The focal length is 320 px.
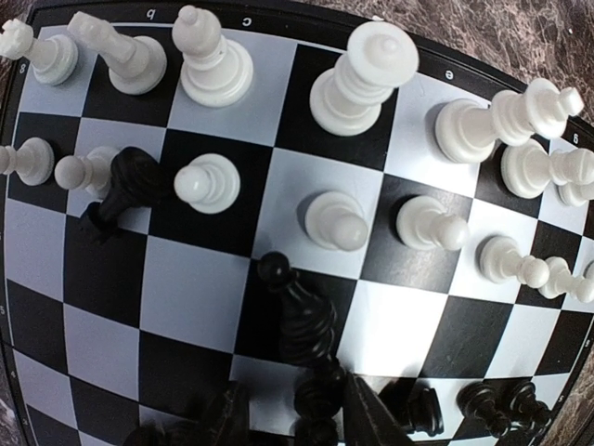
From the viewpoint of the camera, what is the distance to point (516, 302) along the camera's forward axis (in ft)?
0.307

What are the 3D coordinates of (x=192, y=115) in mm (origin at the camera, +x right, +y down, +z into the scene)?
(-27, -31, 84)

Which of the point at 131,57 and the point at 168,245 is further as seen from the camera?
the point at 168,245

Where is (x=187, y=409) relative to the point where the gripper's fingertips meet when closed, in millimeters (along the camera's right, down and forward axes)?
(-39, 11, 3)

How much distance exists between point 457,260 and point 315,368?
0.180 ft

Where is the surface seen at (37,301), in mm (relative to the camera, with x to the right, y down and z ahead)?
(-93, 28, 90)

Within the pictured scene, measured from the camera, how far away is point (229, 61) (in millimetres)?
71

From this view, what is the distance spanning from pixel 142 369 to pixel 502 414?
0.418ft

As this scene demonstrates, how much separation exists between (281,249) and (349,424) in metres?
0.055

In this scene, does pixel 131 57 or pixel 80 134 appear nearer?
pixel 131 57

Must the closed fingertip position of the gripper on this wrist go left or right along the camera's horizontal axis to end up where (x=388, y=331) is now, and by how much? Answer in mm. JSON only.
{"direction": "right", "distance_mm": 29}

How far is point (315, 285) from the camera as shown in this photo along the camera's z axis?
0.090 metres

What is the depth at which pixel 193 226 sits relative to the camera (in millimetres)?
88

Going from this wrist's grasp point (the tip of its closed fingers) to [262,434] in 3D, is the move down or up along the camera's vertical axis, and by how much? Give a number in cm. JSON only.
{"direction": "down", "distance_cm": 2.1}

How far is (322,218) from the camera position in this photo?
8.0cm

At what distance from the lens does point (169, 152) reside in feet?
0.278

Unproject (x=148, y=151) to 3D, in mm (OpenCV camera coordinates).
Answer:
(-41, -21, 85)

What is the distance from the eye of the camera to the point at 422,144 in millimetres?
86

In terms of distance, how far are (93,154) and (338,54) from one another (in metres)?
0.076

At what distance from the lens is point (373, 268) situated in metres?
0.090

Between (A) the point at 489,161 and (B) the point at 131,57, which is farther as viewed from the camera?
(A) the point at 489,161

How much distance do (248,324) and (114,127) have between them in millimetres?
72

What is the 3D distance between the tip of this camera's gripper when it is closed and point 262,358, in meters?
0.017

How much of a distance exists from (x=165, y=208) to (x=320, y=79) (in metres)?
0.056

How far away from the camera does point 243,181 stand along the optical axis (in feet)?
0.284
